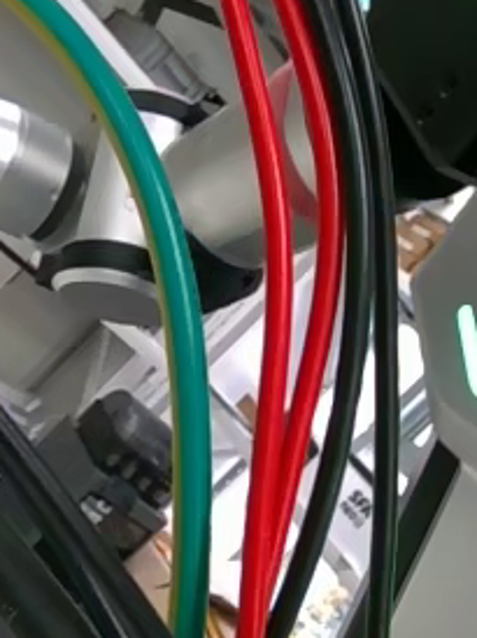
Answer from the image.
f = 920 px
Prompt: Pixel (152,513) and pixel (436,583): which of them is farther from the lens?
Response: pixel (152,513)

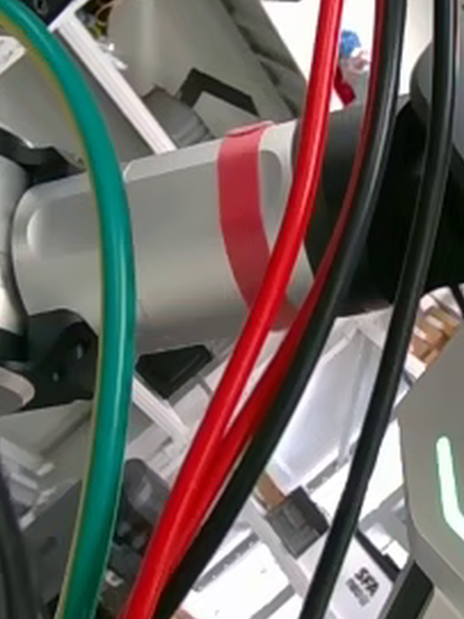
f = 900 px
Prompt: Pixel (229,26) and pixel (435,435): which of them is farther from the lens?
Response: pixel (229,26)

